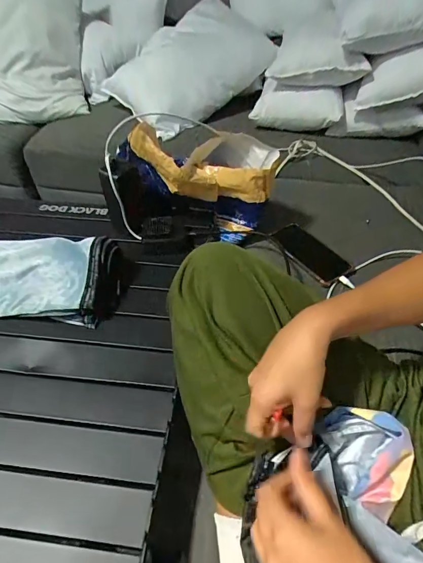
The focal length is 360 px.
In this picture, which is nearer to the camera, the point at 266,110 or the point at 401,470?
the point at 401,470

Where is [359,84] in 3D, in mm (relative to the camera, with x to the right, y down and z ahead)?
(393, -522, 954)

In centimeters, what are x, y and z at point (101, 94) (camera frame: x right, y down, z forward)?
(-35.5, -60.6, 116.6)

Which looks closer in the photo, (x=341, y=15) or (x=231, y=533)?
(x=231, y=533)

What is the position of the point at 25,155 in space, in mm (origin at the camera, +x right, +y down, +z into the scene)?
(-581, -394, 1127)

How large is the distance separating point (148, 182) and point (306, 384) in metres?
0.490

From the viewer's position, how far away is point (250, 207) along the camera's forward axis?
72.1 centimetres

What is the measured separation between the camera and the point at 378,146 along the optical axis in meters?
1.045

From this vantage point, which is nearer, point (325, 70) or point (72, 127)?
point (325, 70)

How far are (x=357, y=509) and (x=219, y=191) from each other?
52.8 centimetres

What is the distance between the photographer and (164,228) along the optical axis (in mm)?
672

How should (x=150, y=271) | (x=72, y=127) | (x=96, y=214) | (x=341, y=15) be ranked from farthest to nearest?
(x=72, y=127)
(x=341, y=15)
(x=96, y=214)
(x=150, y=271)

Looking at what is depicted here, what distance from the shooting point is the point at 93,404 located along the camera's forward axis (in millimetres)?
469

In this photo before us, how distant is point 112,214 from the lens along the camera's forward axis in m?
0.717

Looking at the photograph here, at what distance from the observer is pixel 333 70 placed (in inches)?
37.04

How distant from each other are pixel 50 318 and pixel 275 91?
0.841 m

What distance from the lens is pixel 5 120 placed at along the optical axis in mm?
1114

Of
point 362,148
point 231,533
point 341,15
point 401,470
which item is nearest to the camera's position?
point 401,470

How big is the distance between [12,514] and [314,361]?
357 millimetres

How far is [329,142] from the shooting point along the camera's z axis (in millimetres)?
1055

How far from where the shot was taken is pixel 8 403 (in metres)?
0.468

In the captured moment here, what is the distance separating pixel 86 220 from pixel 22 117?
61.9 centimetres

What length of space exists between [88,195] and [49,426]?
0.837 metres
